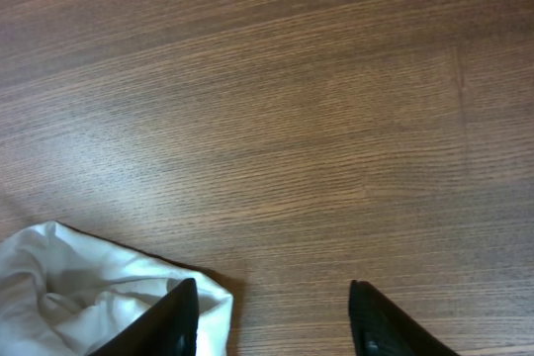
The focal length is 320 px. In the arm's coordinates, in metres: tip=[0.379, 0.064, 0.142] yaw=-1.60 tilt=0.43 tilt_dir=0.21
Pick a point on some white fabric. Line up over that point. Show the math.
White fabric: pixel (62, 286)
Spot straight below the gripper: (302, 219)
Offset right in the picture: about -0.206 m
Offset up in the picture: about -0.063 m
Picture right, in the arm's axes = (cos(yaw), sin(yaw)) = (cos(-1.60), sin(-1.60)) = (-0.029, -1.000)
Picture up, in the arm's axes = (-sin(yaw), cos(yaw)) = (1.000, -0.029)
Move = offset right * picture right + offset up * picture up = -0.206 * (-0.029, -1.000) + (-0.063) * (1.000, -0.029) = (-0.057, 0.208) m
Goal = tip + move = (0.379, 0.064) + (-0.057, 0.208) = (0.322, 0.272) m
Length of the move = sqrt((-0.057)^2 + 0.208^2) = 0.216 m
Lined up before the move (within 0.02 m)? 0.216 >= 0.02, so no
